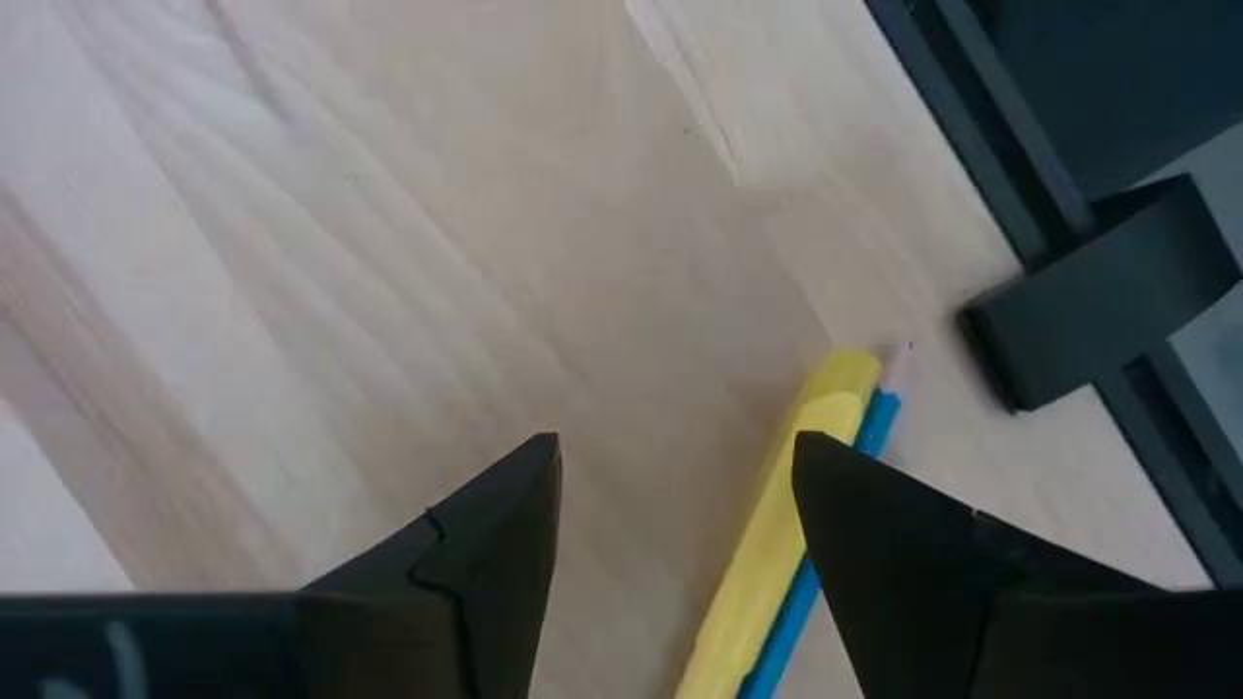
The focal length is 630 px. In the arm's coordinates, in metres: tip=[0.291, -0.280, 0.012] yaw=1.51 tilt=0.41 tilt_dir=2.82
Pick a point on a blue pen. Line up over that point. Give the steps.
Blue pen: at (882, 410)
Going straight down, the gripper lands at: (662, 450)
Offset right in the picture ~ 0.046 m
Offset up in the picture ~ 0.009 m
Picture right, in the arm's axes = (cos(yaw), sin(yaw)) = (cos(1.51), sin(1.51)) = (0.061, 0.998)
Picture up, in the arm's axes = (-sin(yaw), cos(yaw)) = (-0.998, 0.061)
Move = offset right * picture right + offset up * picture up = 0.046 * (0.061, 0.998) + 0.009 * (-0.998, 0.061) = (-0.006, 0.046) m
Goal = tip + move = (0.291, -0.280) + (-0.006, 0.046) = (0.285, -0.234) m
Distance to move = sqrt((-0.006)**2 + 0.046**2) = 0.046 m
Lined up before the move (within 0.02 m)? 0.046 >= 0.02, so no
